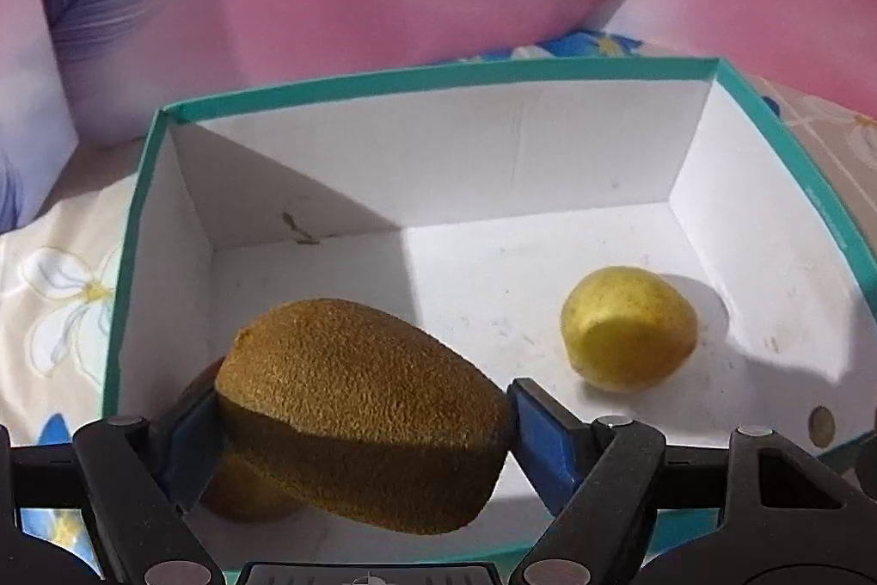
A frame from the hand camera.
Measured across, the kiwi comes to 43 mm.
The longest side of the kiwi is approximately 60 mm.
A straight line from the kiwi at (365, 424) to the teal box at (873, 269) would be 218 mm long.
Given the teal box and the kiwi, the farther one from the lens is the teal box.
